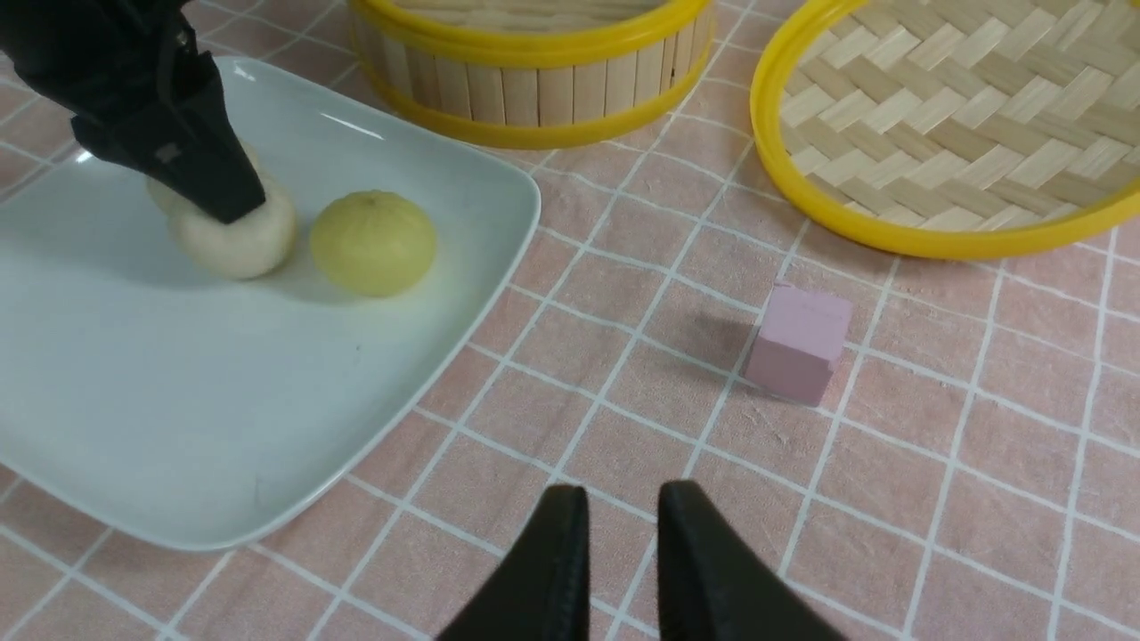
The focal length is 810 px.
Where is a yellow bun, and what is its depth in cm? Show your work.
Pixel: (374, 230)
Edge pixels: (310, 243), (435, 243)
Span in the image = 435 - 310 = 125 px
Real span ≈ 5.5 cm
Depth = focal length * real span / span in the image = 810 * 5.5 / 125 = 35.6 cm
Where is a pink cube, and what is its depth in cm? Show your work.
Pixel: (797, 348)
Edge pixels: (781, 396), (816, 293)
Span in the image = sqrt((816 - 781)^2 + (396 - 293)^2) = 109 px
Real span ≈ 4.7 cm
Depth = focal length * real span / span in the image = 810 * 4.7 / 109 = 34.9 cm
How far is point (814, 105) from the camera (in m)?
0.472
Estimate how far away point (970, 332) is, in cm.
37.9
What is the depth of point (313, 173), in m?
0.434
